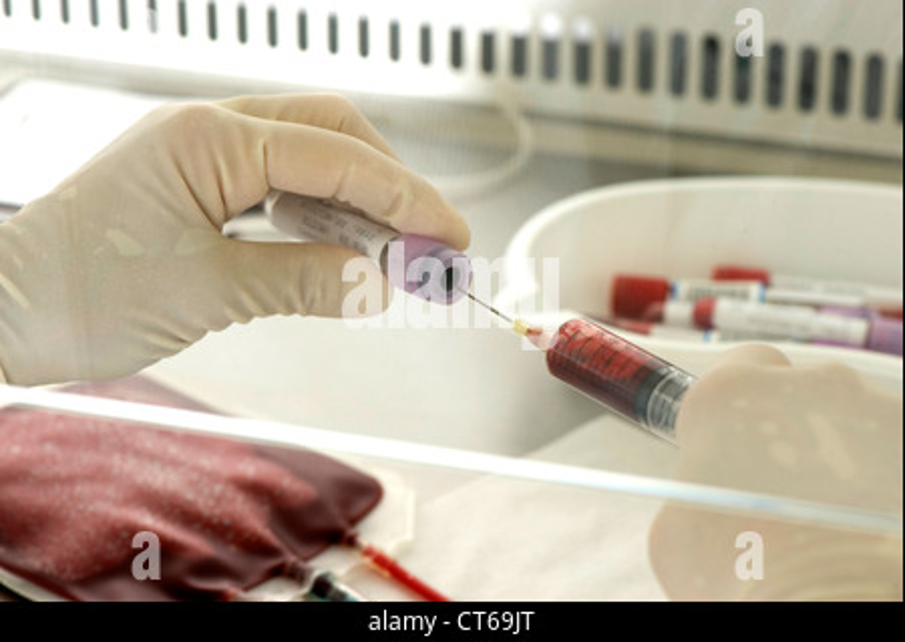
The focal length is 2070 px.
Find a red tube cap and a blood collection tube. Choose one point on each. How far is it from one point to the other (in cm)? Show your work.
Red tube cap: pixel (638, 294), depth ≈ 80.0 cm
Blood collection tube: pixel (377, 244), depth ≈ 63.2 cm
Difference in the image plane ≈ 9.6 cm
Depth difference = 80.0 − 63.2 = 16.8 cm
Total distance = √(difference in the image plane² + depth difference²) = √(9.6² + 16.8²) = 19.3 cm
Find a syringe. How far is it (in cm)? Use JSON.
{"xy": [612, 371], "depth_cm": 61.0}
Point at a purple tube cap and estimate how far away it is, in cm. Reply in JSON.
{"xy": [427, 268], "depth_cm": 63.5}
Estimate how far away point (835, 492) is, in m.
0.571
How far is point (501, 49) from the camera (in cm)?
80.5
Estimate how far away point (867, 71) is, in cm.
85.0
